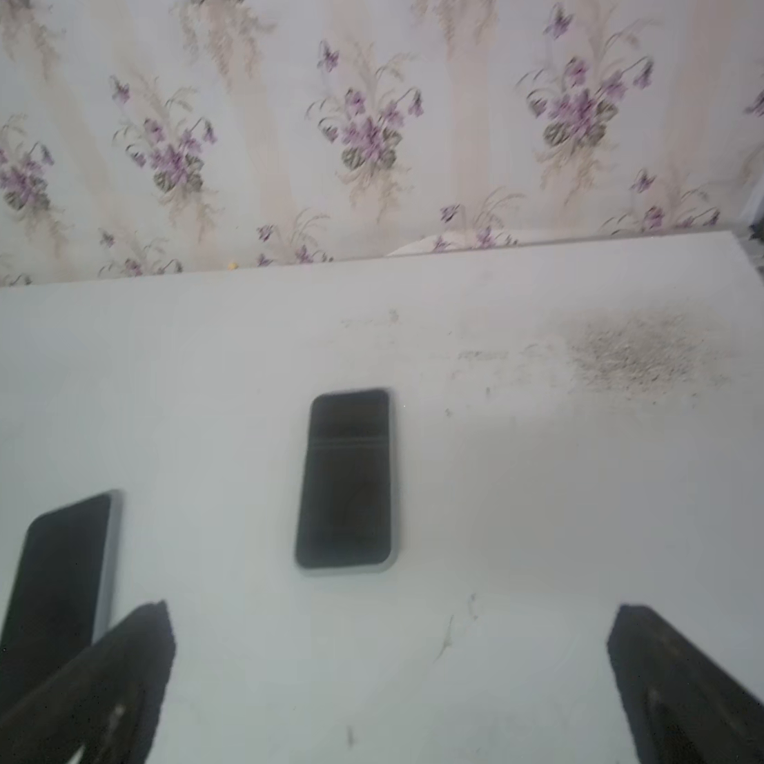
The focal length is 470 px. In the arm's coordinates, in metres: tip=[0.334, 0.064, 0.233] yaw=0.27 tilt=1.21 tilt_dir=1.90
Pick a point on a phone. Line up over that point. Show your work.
Phone: pixel (343, 537)
Where the gripper would land: (448, 745)
Gap right in the image ≈ -0.064 m
Gap up in the image ≈ 0.112 m
Image right, in the arm's axes = (cos(yaw), sin(yaw)) = (cos(0.27), sin(0.27)) = (0.964, 0.267)
Image up, in the arm's axes = (-sin(yaw), cos(yaw)) = (-0.267, 0.964)
Move = gap right * image right + gap up * image up = -0.064 * (0.964, 0.267) + 0.112 * (-0.267, 0.964) = (-0.092, 0.091) m
New position = tip + move = (0.334, 0.064) + (-0.092, 0.091) = (0.242, 0.155) m
Distance to move = sqrt((-0.092)^2 + 0.091^2) = 0.129 m
Lined up before moving (within 0.02 m)? 0.129 >= 0.02, so no
